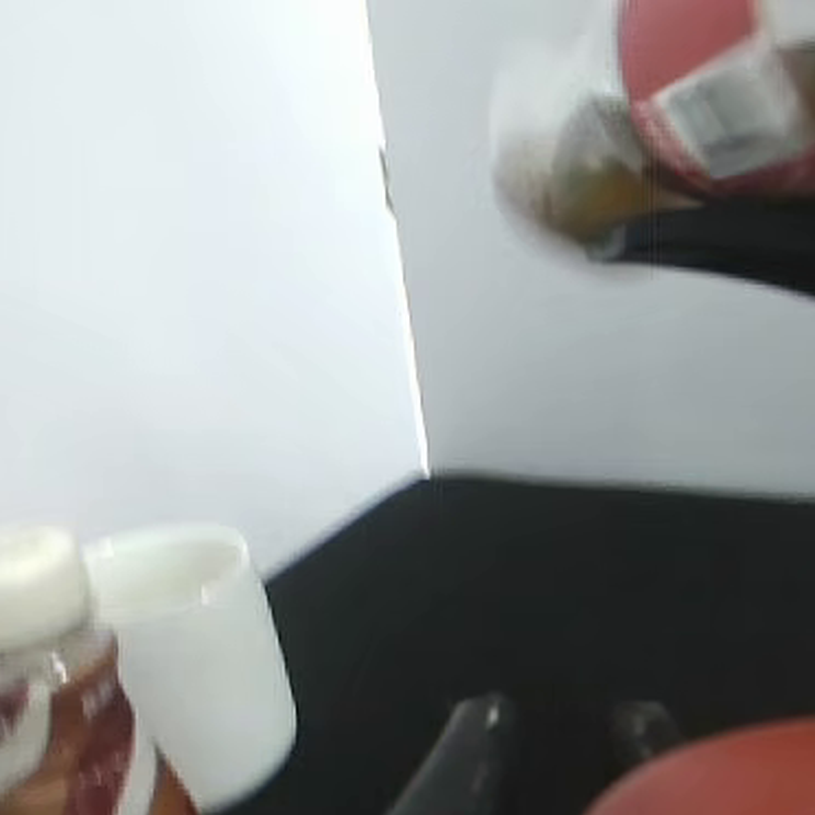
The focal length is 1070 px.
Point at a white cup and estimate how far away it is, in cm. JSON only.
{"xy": [235, 680], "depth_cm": 41.8}
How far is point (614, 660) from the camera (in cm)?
50.0
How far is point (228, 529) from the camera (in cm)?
59.1
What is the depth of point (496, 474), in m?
0.75
